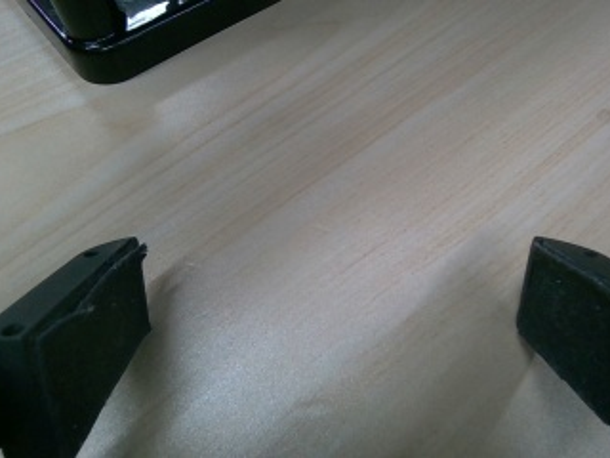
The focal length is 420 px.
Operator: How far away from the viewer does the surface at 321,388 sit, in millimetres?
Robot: 93 mm
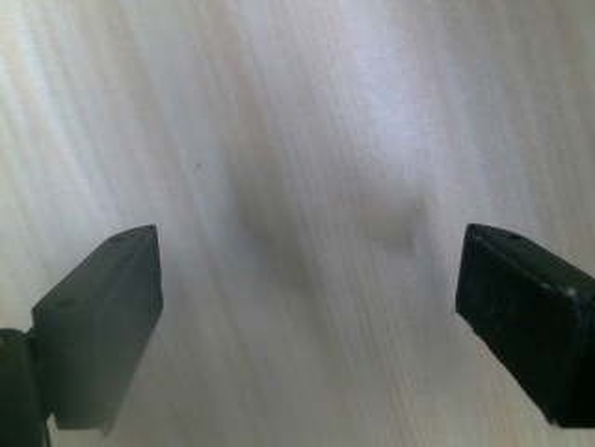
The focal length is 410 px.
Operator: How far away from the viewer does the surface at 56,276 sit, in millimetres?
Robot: 131 mm
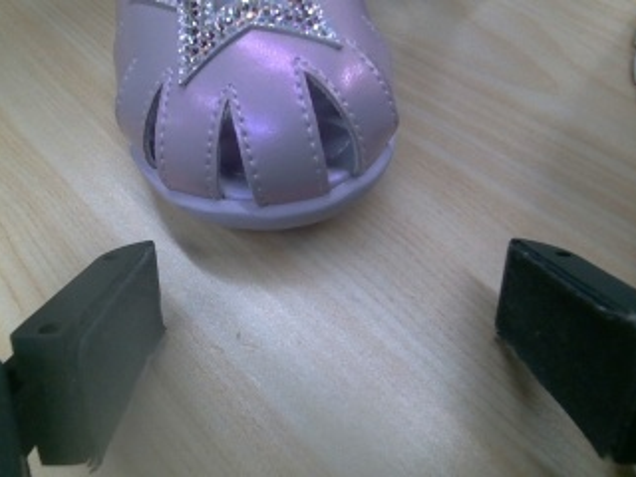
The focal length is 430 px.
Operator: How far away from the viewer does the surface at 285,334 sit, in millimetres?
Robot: 102 mm
